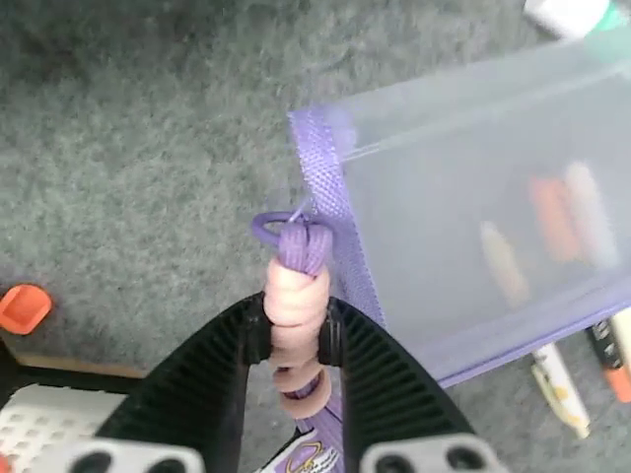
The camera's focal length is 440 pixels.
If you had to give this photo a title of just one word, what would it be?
Grasping

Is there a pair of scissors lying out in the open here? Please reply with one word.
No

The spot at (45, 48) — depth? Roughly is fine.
16 cm

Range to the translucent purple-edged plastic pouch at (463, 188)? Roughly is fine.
20 cm

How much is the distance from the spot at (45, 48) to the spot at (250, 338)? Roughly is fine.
14 cm

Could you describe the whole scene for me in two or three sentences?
A black two-fingered gripper is closed around a purple cord wrapped in pink, above a grey, carpet-like surface. Beside it is a see-through pouch with purple edging, with blurry crayon- or marker-like shapes visible through it and more sticks lying next to it. A small orange piece sits off to the left, and part of a white object with holes shows in the lower left corner.

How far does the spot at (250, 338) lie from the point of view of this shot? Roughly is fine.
11 cm

